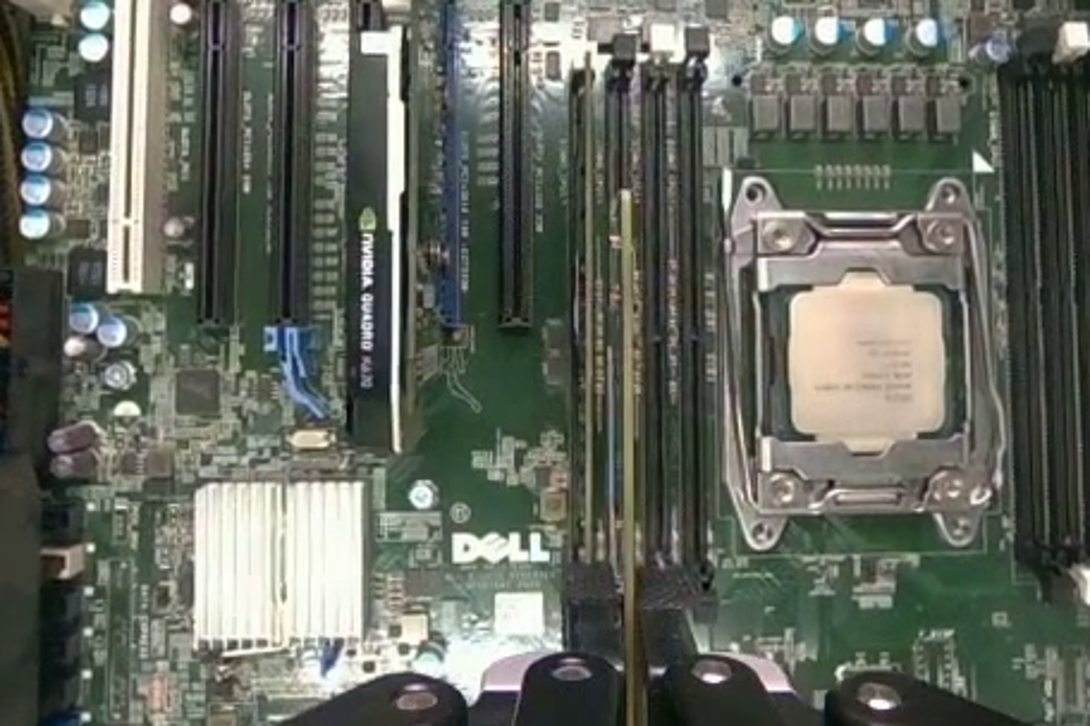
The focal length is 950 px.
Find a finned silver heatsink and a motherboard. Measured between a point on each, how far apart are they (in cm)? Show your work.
Finned silver heatsink: at (276, 548), depth ≈ 24.7 cm
Motherboard: at (617, 206), depth ≈ 25.9 cm
Difference in the image plane ≈ 12.7 cm
Depth difference = 25.9 − 24.7 = 1.2 cm
Total distance = √(difference in the image plane² + depth difference²) = √(12.7² + 1.2²) = 12.8 cm
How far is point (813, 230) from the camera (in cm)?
26.4
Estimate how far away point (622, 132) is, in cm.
26.4
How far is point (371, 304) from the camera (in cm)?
19.3
